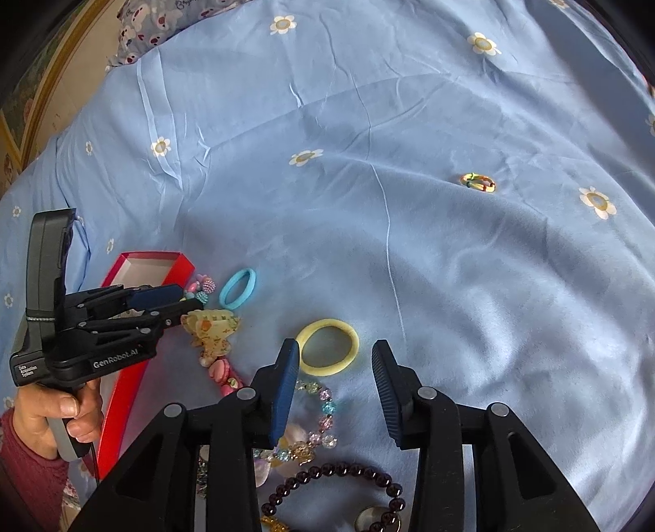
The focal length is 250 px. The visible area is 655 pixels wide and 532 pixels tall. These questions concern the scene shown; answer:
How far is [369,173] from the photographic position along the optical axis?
0.709 feet

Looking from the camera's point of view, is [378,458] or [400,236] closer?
[378,458]

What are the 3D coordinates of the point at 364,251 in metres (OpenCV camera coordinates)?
(0.022, -0.020, 0.167)

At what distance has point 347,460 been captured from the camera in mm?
105

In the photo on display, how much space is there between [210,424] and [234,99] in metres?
0.469

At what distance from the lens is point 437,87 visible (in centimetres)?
24.3

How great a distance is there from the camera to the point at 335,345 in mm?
148

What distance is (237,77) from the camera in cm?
31.1

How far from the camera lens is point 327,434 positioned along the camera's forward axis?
11.8 cm

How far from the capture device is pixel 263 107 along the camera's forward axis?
1.087 ft

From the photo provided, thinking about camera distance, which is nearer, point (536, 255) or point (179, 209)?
point (536, 255)

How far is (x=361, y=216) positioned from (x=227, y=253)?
14.1 centimetres

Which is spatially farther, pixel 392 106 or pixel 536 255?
pixel 392 106

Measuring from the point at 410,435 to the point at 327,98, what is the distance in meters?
0.396

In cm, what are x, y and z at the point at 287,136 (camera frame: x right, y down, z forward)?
(-6.8, -21.6, 32.9)

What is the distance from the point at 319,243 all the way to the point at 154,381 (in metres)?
0.199

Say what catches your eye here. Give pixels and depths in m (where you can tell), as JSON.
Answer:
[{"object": "blue flowered sheet", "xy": [409, 122], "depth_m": 0.255}, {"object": "yellow hair tie", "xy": [325, 326]}, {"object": "dark red sleeve", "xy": [24, 458]}, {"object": "patterned pillow", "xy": [163, 24]}, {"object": "small multicoloured ring", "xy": [478, 182]}, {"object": "dark bead bracelet", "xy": [339, 482]}]

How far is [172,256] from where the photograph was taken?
0.254 metres
